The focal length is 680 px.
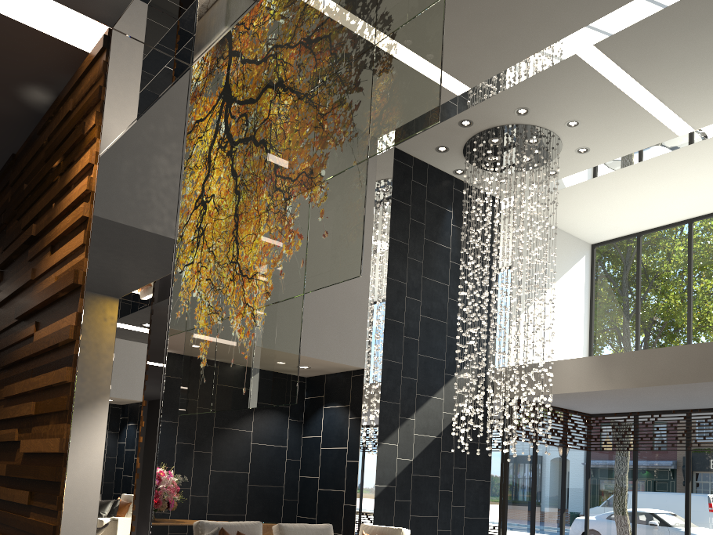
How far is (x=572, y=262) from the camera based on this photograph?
40.3 ft

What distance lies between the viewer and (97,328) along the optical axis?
90.0 inches

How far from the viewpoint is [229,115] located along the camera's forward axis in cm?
467

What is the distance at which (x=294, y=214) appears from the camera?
12.3 ft

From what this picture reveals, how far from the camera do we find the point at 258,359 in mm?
3700

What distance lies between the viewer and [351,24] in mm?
3737

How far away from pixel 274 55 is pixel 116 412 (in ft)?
8.90

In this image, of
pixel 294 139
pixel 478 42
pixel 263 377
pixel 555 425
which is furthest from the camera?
pixel 555 425

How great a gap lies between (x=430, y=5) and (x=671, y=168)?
786 cm

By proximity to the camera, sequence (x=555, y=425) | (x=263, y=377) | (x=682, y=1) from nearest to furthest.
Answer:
(x=263, y=377) → (x=682, y=1) → (x=555, y=425)

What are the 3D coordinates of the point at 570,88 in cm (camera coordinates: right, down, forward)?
(244, -199, 837)

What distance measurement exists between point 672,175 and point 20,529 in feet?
32.6

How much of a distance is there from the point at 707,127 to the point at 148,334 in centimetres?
850

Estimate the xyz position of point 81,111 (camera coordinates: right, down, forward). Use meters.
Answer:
(-1.00, -0.55, 2.63)

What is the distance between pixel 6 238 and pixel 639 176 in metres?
9.06

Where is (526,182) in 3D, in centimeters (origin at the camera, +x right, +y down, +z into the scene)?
(254, -123, 1062)

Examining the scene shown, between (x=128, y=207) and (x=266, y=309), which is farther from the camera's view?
(x=266, y=309)

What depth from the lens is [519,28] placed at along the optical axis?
295 inches

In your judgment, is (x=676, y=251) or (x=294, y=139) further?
(x=676, y=251)

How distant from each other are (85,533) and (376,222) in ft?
24.6

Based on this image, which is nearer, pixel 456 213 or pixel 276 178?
pixel 276 178

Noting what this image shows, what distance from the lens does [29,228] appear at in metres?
2.90

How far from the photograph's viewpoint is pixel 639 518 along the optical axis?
34.5 ft
